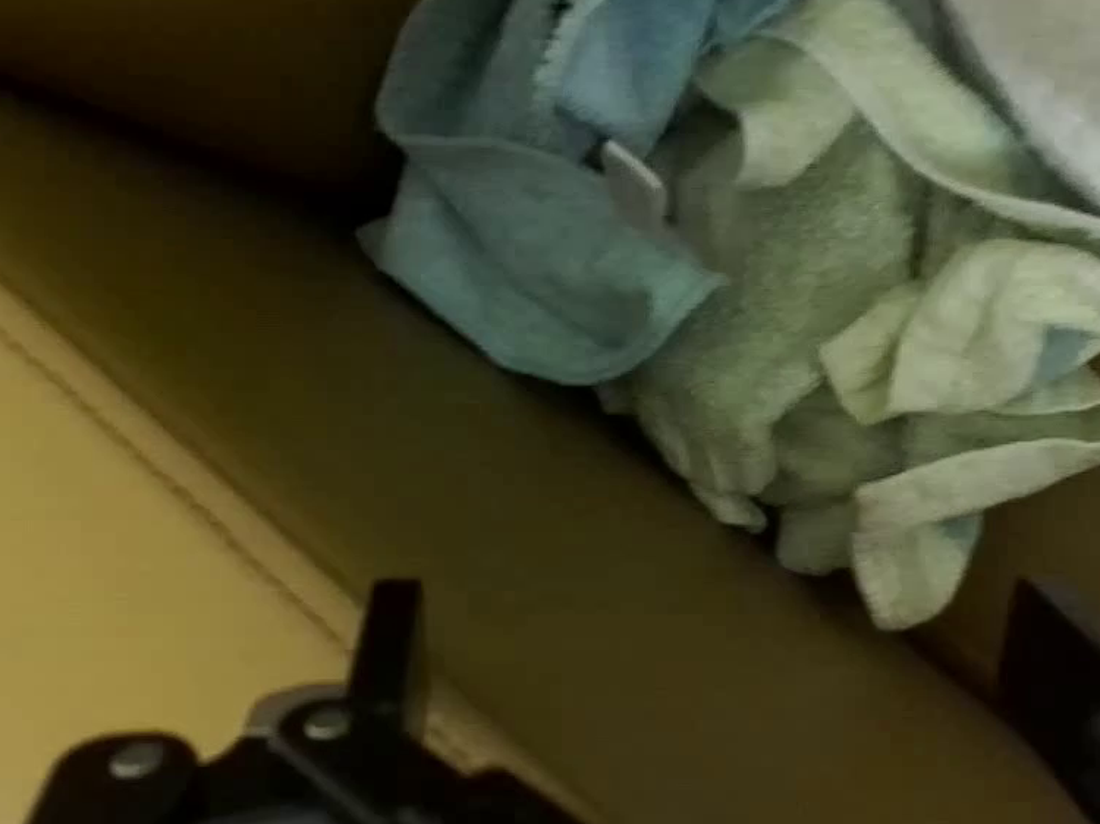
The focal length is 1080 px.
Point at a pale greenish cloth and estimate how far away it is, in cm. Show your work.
Position in the image: (870, 396)
Edges: (701, 497), (1026, 150)
Apparent span = √((1026 − 701)² + (497 − 150)²) = 475 px
True span ≈ 13.5 cm
Depth = focal length × true span / apparent span = 1080 × 13.5 / 475 = 30.7 cm
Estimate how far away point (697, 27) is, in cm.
30.3
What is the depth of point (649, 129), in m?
0.304
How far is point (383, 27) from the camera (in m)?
0.326
